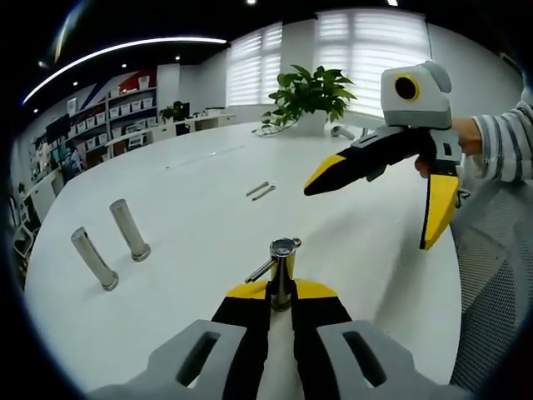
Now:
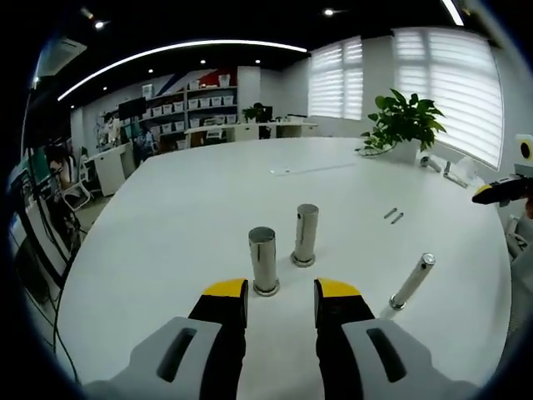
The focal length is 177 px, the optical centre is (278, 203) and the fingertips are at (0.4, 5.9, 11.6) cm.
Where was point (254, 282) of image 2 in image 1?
[100, 278]
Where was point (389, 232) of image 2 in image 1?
[249, 210]
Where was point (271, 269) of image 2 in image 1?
[98, 264]
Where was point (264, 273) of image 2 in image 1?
[96, 269]
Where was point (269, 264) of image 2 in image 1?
[94, 260]
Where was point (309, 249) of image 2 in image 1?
[136, 242]
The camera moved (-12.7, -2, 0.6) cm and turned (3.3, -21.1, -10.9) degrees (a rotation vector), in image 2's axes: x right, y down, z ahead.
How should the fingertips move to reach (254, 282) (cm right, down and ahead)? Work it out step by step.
In image 1: (100, 278)
Lens distortion: too large to triangulate
Depth ≈ 15.0 cm
Right of the camera ≈ -2.2 cm
Down from the camera ≈ 7.2 cm
From the fingertips = (right, down, depth) - fingertips = (-2.2, 7.2, 15.0) - (0.4, 5.9, 11.6) = (-2.6, 1.3, 3.4) cm
Is that point where the fingertips would close? no
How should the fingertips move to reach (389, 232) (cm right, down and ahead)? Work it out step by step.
In image 1: (249, 210)
Lens distortion: too large to triangulate
Depth ≈ 22.6 cm
Right of the camera ≈ 16.6 cm
Down from the camera ≈ 4.4 cm
From the fingertips = (right, down, depth) - fingertips = (16.6, 4.4, 22.6) - (0.4, 5.9, 11.6) = (16.2, -1.5, 11.0) cm
Is that point where the fingertips would close? no
